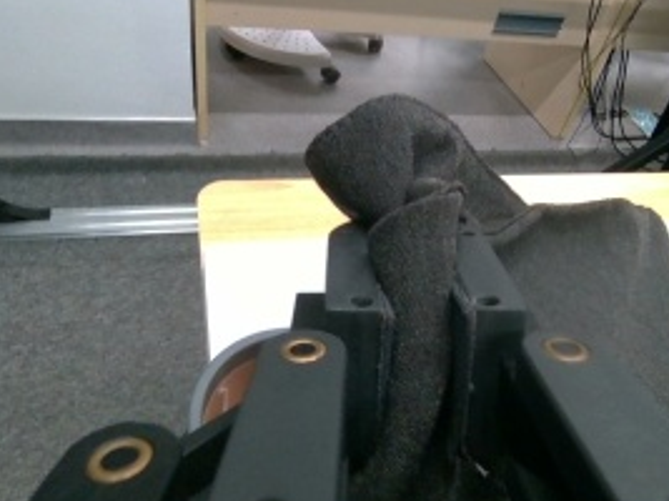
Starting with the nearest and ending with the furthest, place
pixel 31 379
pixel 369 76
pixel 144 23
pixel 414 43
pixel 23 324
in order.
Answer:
pixel 31 379
pixel 23 324
pixel 144 23
pixel 369 76
pixel 414 43

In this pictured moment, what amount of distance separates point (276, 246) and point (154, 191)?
102.6 cm

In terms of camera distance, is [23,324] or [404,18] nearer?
[23,324]

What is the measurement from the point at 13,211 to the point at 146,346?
1.430 ft

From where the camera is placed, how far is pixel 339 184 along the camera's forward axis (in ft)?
0.374

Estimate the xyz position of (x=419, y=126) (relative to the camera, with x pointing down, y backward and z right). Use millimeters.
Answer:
(-28, -121, 19)

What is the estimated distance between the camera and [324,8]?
1333 mm

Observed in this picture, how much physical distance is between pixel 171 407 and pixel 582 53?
1484 millimetres

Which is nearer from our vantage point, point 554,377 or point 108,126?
point 554,377

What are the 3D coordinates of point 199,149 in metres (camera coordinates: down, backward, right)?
(-0.275, -1.469, -0.364)

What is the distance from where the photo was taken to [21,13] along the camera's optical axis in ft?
3.771

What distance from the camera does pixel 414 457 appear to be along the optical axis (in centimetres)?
8.5

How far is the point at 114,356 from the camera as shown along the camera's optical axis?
1003mm

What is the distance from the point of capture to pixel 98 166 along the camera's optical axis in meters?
1.360

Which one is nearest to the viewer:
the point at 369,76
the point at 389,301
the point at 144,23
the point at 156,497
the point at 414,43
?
the point at 156,497

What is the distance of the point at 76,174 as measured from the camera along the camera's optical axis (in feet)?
4.358

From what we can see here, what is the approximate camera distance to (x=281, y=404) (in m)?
0.063

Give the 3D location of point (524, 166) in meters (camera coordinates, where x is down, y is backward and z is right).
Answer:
(-0.259, -1.653, 0.588)

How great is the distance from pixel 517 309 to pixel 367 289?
0.076 feet

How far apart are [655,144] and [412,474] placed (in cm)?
169.5

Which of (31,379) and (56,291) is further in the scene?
(56,291)

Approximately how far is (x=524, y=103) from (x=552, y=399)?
6.803 feet

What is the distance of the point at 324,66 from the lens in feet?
5.845
